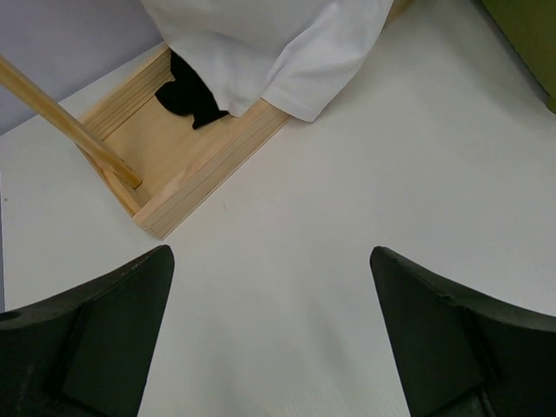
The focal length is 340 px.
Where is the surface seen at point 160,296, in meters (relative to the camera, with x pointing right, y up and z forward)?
(-0.046, -0.033, 0.131)

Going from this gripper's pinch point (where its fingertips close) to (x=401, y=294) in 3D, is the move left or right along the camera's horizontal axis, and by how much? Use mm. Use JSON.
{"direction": "right", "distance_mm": 44}

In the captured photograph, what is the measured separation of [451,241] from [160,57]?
1.575ft

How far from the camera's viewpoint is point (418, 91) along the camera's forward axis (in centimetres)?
43.0

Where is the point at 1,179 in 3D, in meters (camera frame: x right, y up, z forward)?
(-0.476, 0.055, 0.573)

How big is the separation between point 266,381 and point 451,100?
38.6cm

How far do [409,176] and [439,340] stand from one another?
32.1 cm

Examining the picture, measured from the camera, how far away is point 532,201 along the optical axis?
340 millimetres

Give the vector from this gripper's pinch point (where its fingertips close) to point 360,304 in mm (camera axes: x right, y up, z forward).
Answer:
(84, -74, 191)

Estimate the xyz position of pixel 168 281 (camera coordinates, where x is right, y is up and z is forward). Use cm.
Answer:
(-4.7, -2.9, 14.3)

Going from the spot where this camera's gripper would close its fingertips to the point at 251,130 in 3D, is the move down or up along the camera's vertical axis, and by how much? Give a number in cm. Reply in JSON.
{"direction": "up", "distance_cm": 12.1}

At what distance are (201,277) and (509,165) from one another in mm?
364

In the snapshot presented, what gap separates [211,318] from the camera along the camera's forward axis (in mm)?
375

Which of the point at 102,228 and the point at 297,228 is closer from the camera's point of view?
the point at 297,228

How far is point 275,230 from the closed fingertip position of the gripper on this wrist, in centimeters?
25.0

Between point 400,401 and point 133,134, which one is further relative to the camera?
point 133,134

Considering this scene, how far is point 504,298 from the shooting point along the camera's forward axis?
1.019 ft

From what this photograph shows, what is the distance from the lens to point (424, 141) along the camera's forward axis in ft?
1.306

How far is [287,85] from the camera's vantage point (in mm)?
414

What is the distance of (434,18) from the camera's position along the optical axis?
0.473 m

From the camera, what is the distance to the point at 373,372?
1.027 feet

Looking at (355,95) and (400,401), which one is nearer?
(400,401)

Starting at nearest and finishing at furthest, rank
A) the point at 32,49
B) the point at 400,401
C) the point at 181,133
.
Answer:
1. the point at 400,401
2. the point at 181,133
3. the point at 32,49

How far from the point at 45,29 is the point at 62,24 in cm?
2.7

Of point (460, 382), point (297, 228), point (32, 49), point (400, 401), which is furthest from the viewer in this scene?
point (32, 49)

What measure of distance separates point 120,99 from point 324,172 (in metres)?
0.340

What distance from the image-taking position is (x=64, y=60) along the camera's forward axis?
580mm
